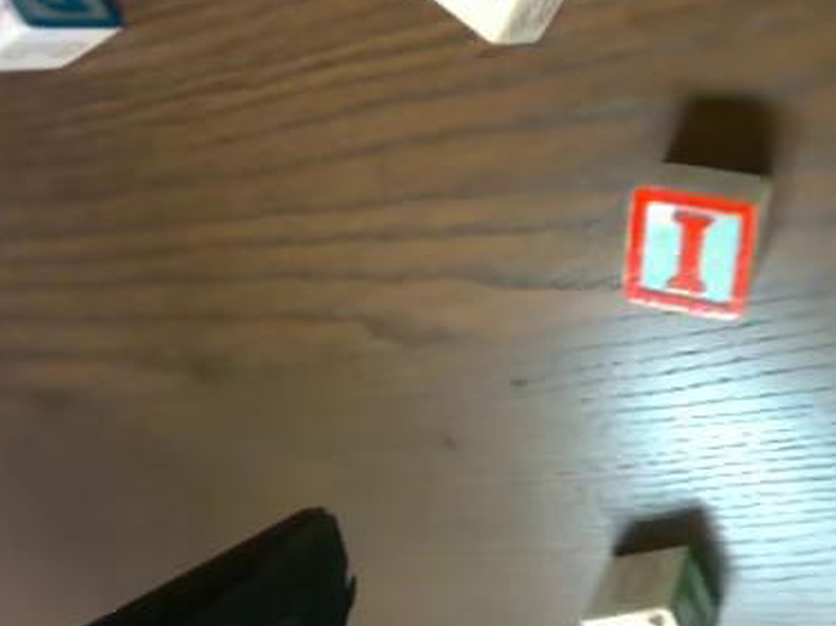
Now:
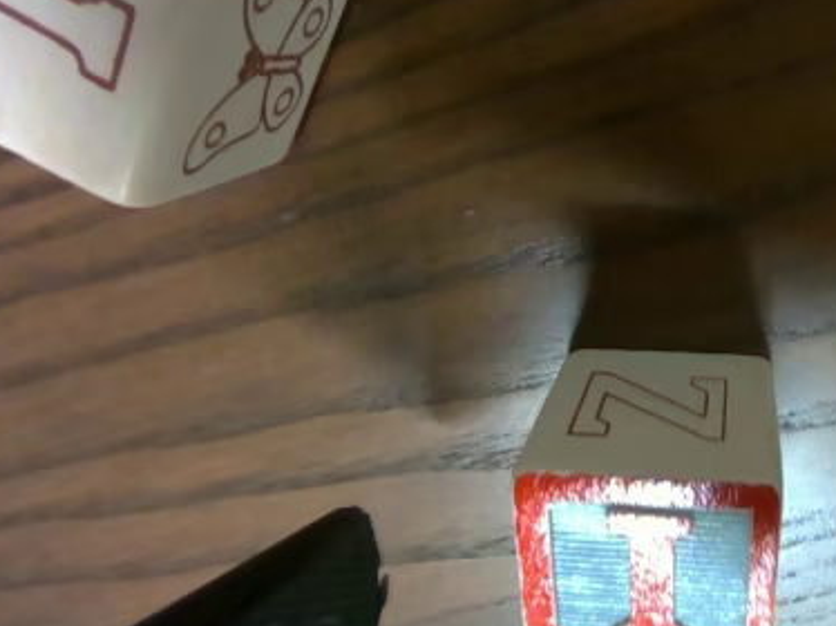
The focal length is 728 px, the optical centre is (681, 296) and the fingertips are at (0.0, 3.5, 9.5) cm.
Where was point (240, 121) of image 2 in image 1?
[533, 14]
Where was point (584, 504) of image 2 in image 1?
[666, 206]
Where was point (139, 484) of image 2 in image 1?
[418, 222]
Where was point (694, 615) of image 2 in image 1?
[708, 273]
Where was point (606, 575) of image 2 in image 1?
[670, 249]
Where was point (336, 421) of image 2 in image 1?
[531, 195]
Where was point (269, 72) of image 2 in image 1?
out of view
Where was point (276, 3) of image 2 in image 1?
out of view
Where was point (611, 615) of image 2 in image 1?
[668, 271]
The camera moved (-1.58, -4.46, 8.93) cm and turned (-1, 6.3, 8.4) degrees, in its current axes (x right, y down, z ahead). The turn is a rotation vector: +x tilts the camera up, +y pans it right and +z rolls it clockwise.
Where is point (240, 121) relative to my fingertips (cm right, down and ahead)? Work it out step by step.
Match in image 1: (533, 14)
Lens distortion: small
Without the rotation = (533, 14) rotated by (1, -6.3, -8.4) degrees = (404, 22)
Shift in x = 404 - 240 = 164 px
Pixels from centre = 404 - 681 = -277 px
Depth = (focal length * move right - pixels from centre * move ahead) / shift = (728 * (-1.58) - (-277) * 8.93) / 164 = (-1150.24 - (-2473.61)) / 164 = 1323.37 / 164 = 8.1 cm
Right of the camera = (x - centre x) * depth / focal length = (240 - 681) * 8.1 / 728 = -4.9 cm
Down from the camera = (y - centre y) * depth / focal length = (121 - 296) * 8.1 / 728 = -1.9 cm
Offset = (right, down, depth) - fingertips = (-4.9, -1.9, 8.1) - (0.0, 3.5, 9.5) = (-4.9, -5.4, -1.4) cm
Is that point where the fingertips would close? no
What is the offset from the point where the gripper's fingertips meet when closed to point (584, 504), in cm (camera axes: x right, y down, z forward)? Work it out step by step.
Match in image 1: (666, 206)
Lens distortion: small
Without the rotation = (666, 206) rotated by (1, -6.3, -8.4) degrees = (571, 201)
Shift in y = 201 - 504 = -303 px
Pixels from centre = 201 - 296 = -95 px
Depth = (focal length * move down - pixels from centre * move ahead) / shift = (728 * (-4.46) - (-95) * 8.93) / (-303) = (-3246.88 - (-848.35)) / (-303) = -2398.53 / (-303) = 7.9 cm
Right of the camera = (x - centre x) * depth / focal length = (584 - 681) * 7.9 / 728 = -1.1 cm
Down from the camera = (y - centre y) * depth / focal length = (504 - 296) * 7.9 / 728 = 2.3 cm
Offset = (right, down, depth) - fingertips = (-1.1, 2.3, 7.9) - (0.0, 3.5, 9.5) = (-1.1, -1.2, -1.6) cm
Is that point where the fingertips would close? maybe
